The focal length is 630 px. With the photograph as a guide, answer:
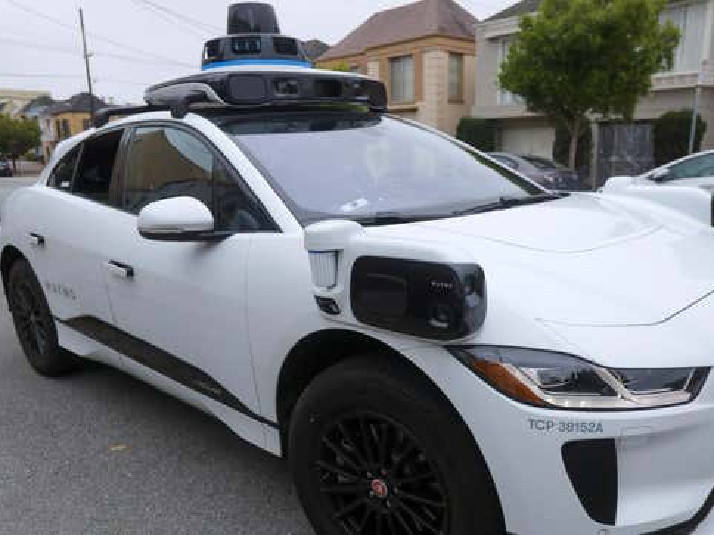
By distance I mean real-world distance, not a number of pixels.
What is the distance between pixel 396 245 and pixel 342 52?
28776mm

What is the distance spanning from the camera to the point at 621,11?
13142mm

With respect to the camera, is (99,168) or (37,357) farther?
(37,357)

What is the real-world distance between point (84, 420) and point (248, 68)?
2043 millimetres

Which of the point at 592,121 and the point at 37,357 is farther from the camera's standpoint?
the point at 592,121

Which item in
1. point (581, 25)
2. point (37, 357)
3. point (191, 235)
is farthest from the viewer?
point (581, 25)

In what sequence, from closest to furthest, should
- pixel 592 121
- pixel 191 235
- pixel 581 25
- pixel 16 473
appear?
pixel 191 235 → pixel 16 473 → pixel 581 25 → pixel 592 121

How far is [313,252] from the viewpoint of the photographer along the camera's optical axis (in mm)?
1832

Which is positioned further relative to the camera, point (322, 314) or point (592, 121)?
point (592, 121)

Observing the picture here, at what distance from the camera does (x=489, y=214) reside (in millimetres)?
2378

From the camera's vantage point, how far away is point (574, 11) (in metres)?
13.3

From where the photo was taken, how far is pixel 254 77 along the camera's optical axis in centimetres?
276

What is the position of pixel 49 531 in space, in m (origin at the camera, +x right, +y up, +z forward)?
(-1.17, -1.01, 2.47)

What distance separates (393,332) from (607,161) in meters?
19.5

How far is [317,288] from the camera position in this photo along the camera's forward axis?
6.17 feet

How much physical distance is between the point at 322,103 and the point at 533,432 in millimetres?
2013

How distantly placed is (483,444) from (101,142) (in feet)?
9.03

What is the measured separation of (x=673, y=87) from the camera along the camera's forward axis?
684 inches

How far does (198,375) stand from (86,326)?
1.07m

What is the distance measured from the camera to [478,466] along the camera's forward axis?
5.43ft

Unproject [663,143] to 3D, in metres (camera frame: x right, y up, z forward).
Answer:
(8.70, 3.52, 17.35)

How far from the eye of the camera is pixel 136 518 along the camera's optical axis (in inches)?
99.7

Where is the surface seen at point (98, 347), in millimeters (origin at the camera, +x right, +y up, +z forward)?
(-1327, -410, 3315)
